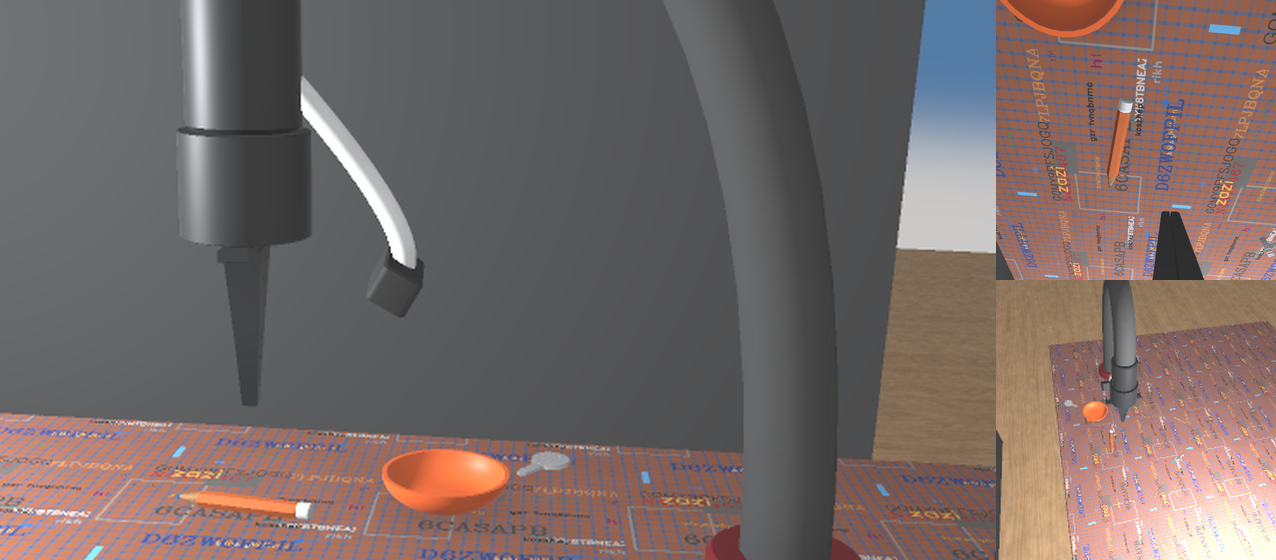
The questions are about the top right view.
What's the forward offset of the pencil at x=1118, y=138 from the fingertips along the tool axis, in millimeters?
about 74 mm
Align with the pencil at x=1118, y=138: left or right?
left
